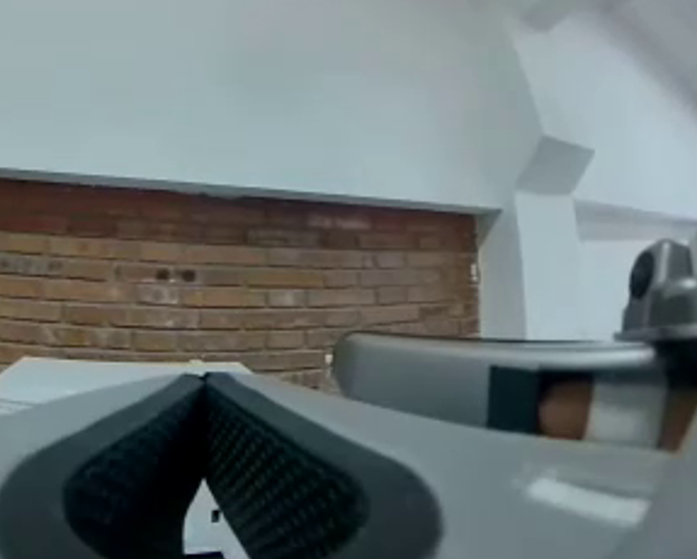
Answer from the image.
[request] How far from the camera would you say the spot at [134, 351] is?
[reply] Roughly 33 in
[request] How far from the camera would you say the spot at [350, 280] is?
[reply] Roughly 47 in
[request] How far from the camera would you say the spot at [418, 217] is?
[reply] Roughly 53 in
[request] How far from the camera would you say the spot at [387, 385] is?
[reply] Roughly 5 in
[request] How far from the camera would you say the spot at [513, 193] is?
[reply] Roughly 54 in
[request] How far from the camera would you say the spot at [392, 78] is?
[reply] Roughly 45 in
